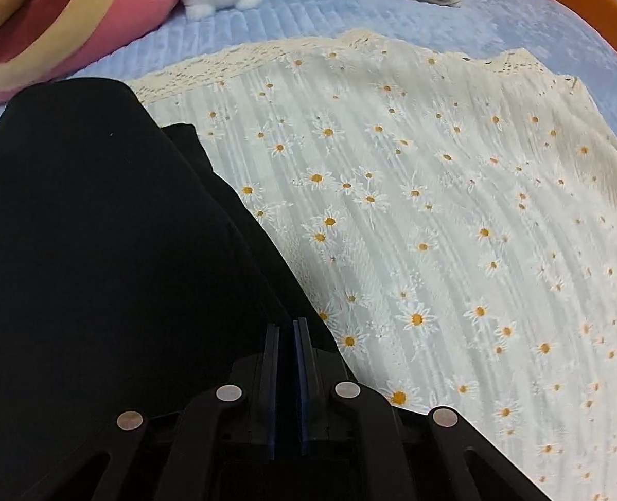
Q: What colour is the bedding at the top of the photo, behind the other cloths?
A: Light blue
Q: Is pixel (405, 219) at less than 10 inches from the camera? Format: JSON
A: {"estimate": true}
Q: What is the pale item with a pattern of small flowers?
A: It is a piece of fabric printed with daisies.
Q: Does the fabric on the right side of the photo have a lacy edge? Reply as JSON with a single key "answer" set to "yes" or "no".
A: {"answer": "yes"}
